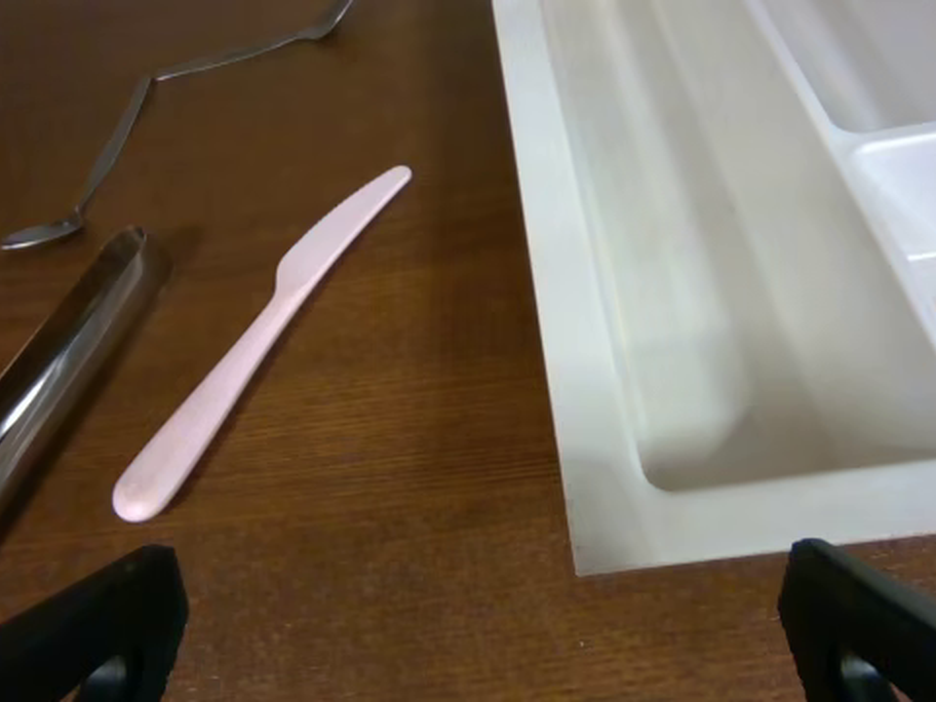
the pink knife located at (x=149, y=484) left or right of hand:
Left
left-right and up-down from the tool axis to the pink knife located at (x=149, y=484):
115 mm left, 63 mm down
